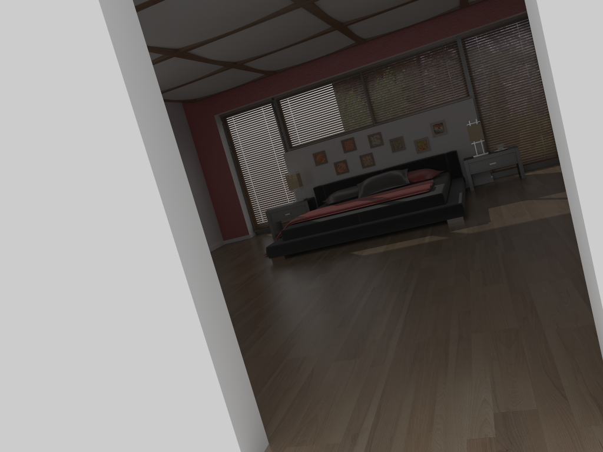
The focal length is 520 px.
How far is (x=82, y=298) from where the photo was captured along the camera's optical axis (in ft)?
6.24

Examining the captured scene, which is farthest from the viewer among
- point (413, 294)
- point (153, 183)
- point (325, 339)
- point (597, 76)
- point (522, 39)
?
point (522, 39)

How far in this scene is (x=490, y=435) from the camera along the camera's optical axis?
1.69m

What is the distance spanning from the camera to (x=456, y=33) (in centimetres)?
720

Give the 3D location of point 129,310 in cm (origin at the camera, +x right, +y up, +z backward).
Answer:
(-61, -30, -185)

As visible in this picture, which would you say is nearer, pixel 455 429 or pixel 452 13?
pixel 455 429

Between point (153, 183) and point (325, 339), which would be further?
point (325, 339)

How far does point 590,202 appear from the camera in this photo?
1.34 meters

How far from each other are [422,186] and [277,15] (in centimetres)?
248

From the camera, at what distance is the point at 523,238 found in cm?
394

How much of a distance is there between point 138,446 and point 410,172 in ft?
19.0

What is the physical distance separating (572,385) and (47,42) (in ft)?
7.04

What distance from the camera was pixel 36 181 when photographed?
6.09 feet

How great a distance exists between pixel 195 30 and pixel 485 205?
3.51 meters

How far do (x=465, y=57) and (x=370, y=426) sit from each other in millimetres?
6600

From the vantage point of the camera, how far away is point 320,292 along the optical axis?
4.05 metres

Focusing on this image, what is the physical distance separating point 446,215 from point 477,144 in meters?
2.54

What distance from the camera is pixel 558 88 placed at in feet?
4.30

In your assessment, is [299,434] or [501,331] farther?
[501,331]

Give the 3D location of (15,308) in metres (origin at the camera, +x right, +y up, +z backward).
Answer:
(-1.10, -0.32, -2.01)

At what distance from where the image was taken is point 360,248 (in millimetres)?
5302

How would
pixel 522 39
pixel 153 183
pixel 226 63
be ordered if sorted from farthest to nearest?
1. pixel 522 39
2. pixel 226 63
3. pixel 153 183

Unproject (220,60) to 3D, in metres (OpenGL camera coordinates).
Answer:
(-0.93, 1.90, -6.00)
